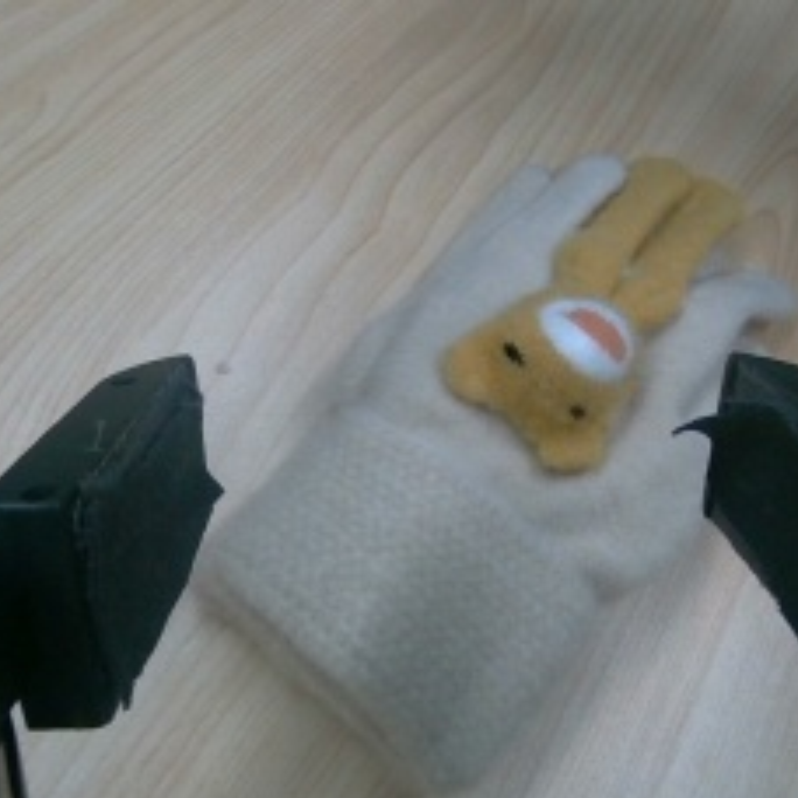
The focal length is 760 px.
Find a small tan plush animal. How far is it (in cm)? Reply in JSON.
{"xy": [540, 365], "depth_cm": 16.4}
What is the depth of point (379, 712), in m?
0.145
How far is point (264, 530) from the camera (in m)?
0.157
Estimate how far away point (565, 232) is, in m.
0.209
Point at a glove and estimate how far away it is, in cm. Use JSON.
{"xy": [418, 565], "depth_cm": 15.3}
